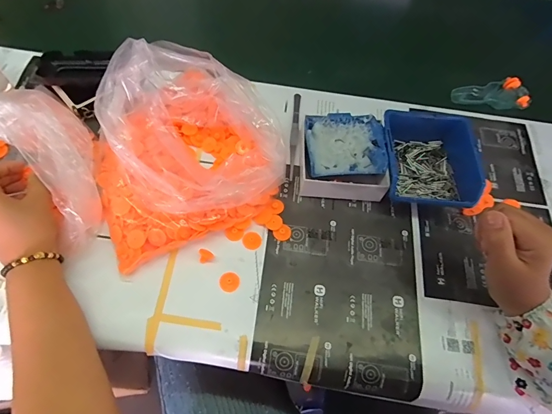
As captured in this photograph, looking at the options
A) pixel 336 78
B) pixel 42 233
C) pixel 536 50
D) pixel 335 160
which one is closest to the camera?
pixel 42 233

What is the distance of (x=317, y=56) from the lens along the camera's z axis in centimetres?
105.2

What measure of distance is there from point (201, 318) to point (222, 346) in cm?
3.7

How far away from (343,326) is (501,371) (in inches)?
6.76

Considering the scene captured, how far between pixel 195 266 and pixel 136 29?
0.919 metres

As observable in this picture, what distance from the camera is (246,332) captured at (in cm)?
37.3

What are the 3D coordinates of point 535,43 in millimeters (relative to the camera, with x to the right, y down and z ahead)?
(656, -414, 894)

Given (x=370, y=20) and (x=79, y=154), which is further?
(x=370, y=20)

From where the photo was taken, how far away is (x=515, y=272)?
1.073ft

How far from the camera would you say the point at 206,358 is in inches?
14.31

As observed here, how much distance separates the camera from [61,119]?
0.395 meters

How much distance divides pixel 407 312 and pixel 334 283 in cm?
8.8

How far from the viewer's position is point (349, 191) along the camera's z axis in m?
0.452

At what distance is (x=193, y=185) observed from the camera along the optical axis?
0.399 m

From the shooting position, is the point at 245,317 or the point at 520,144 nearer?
the point at 245,317

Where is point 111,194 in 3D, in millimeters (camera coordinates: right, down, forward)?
(-196, -15, 406)

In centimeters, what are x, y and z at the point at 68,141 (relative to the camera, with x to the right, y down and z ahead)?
(-23.4, -7.3, 38.3)

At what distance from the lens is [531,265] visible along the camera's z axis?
1.052 feet

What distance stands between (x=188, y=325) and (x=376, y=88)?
1.025m

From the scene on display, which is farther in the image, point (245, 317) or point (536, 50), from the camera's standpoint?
point (536, 50)

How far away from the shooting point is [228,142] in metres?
0.476

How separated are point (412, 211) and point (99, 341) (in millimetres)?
399

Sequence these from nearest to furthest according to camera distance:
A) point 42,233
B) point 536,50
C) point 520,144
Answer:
point 42,233, point 520,144, point 536,50
